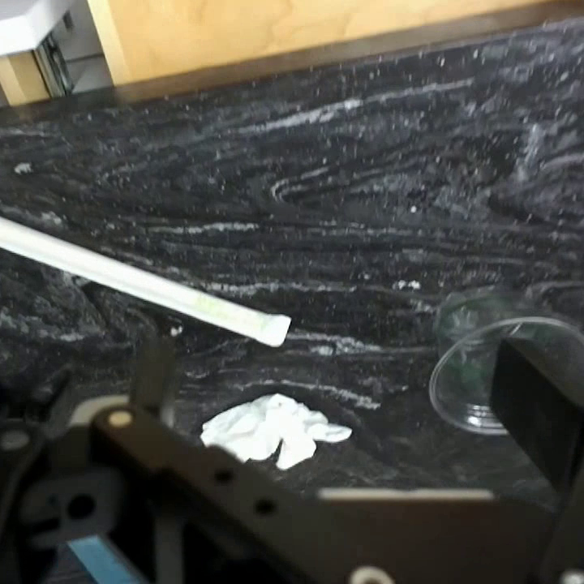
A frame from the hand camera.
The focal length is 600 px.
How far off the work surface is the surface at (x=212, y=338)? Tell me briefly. It's 0.0 centimeters up.
